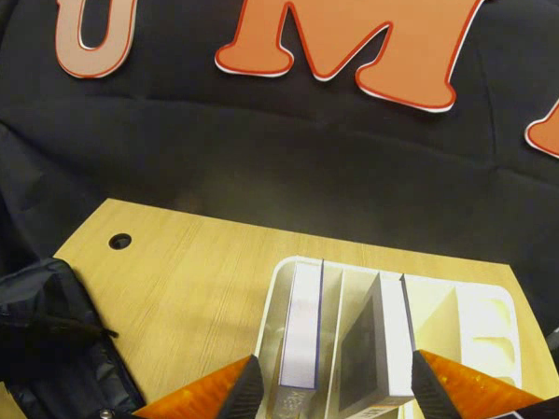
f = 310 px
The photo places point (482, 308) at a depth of 32.5 centimeters.
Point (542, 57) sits 26.6 centimeters from the camera.
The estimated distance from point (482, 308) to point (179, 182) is 62.0 centimeters.
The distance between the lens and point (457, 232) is 57.6 centimeters.
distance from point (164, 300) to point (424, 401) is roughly 49.5 centimeters
